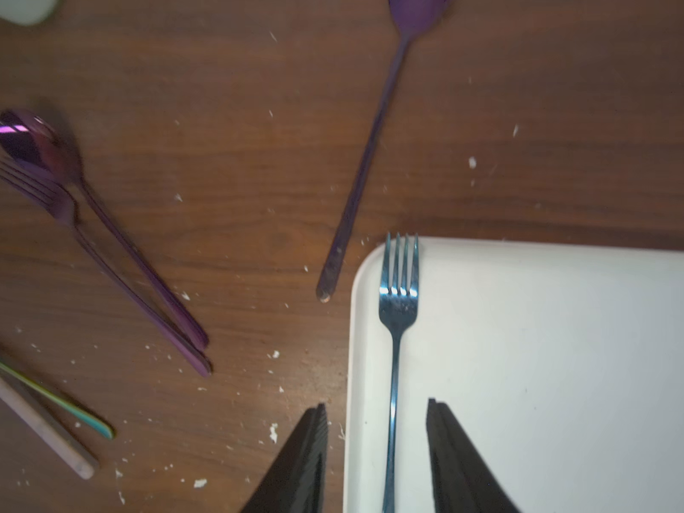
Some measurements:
the thin purple spoon seen at (369, 152) depth from viewpoint (mm) ... 175
the white tray seen at (566, 356) ↔ the point at (214, 91) distance (mm) ... 269
sensor-to-white tray seen at (566, 356) distance (mm) ... 154
the table seen at (233, 133) depth from viewpoint (mm) ... 202
the blue fork seen at (397, 311) camera depth (mm) ... 170
